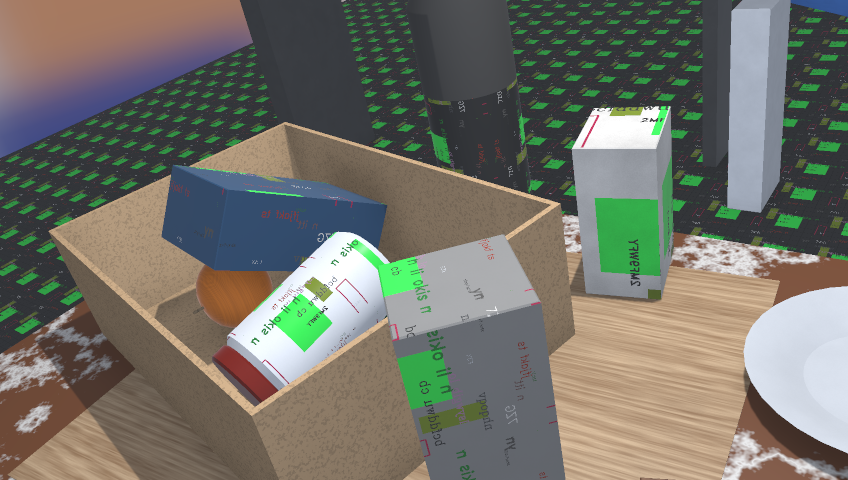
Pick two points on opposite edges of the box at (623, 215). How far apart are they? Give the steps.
Real size ≈ 15.6 cm
Opposite edges: (621, 107), (625, 296)
Apparent size = √((625 - 621)² + (296 - 107)²) = 189 px
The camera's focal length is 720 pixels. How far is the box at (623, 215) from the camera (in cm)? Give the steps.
Distance = focal length × real size / apparent size = 720 × 15.6 / 189 = 59.4 cm
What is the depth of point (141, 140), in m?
4.219
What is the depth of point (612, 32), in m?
4.234
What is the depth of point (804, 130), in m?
2.750
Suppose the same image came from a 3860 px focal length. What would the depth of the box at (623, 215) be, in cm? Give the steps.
Distance = focal length × real size / apparent size = 3860 × 15.6 / 189 = 318.6 cm
